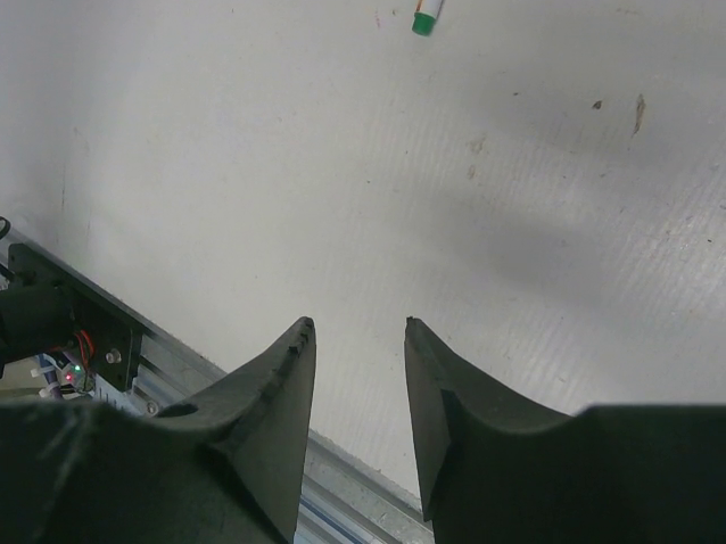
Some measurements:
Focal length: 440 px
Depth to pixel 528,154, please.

roughly 0.205 m

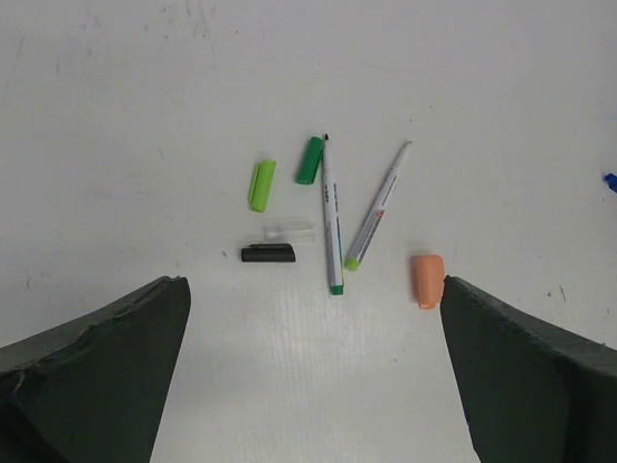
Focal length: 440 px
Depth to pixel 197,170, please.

roughly 0.338 m

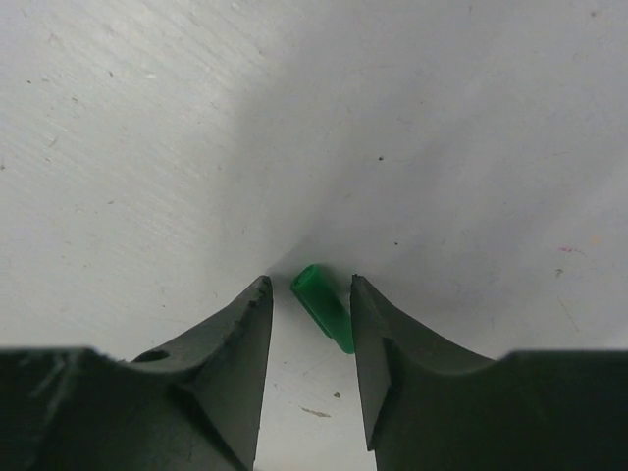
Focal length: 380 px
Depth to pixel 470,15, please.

roughly 0.109 m

